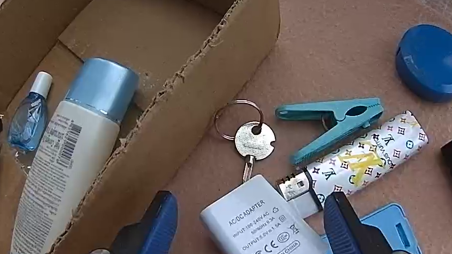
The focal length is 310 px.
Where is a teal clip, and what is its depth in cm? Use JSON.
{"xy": [343, 119], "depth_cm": 15.0}
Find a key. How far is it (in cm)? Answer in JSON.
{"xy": [252, 146], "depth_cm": 16.1}
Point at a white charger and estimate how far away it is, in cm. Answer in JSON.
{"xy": [257, 229], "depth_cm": 12.0}
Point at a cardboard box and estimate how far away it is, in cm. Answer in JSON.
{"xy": [171, 0], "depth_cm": 20.7}
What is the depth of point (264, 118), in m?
0.168
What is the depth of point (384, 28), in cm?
18.0
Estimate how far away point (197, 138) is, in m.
0.156
